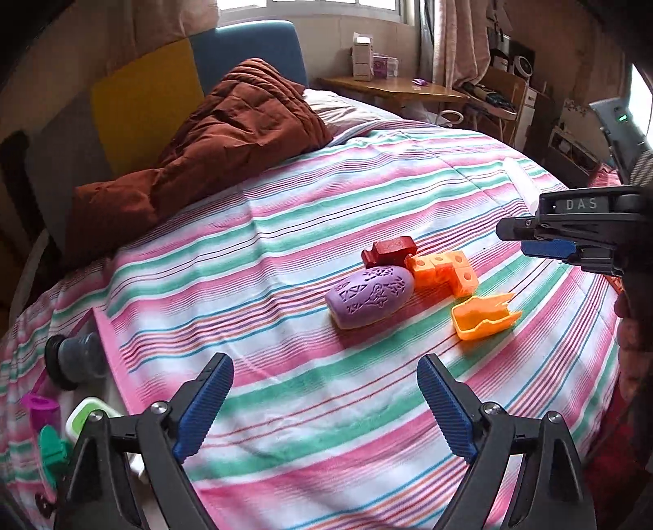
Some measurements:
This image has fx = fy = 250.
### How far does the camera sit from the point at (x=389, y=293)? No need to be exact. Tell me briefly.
About 18 cm.

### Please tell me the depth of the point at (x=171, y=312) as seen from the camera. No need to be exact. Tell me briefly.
Close to 21 cm.

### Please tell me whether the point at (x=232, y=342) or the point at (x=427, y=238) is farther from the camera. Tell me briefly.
The point at (x=427, y=238).

